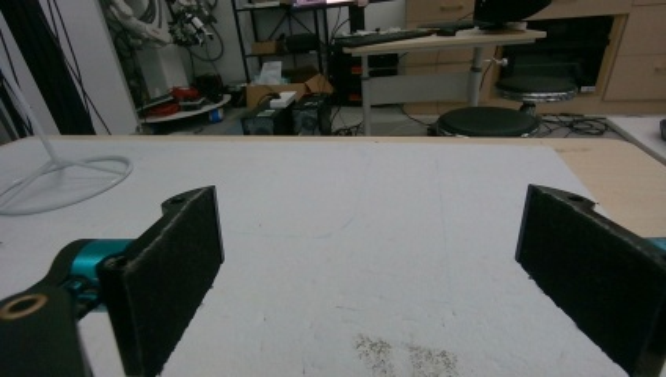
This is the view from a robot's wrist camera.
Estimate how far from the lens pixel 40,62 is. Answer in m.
Approx. 1.185 metres

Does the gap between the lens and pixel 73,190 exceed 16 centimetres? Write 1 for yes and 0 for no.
1

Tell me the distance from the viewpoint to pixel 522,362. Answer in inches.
Approx. 6.4 inches

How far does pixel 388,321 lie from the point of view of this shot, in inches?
Approx. 7.5 inches

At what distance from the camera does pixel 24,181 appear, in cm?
Approx. 40.4 centimetres

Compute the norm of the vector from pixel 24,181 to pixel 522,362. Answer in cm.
Approx. 52.6 centimetres

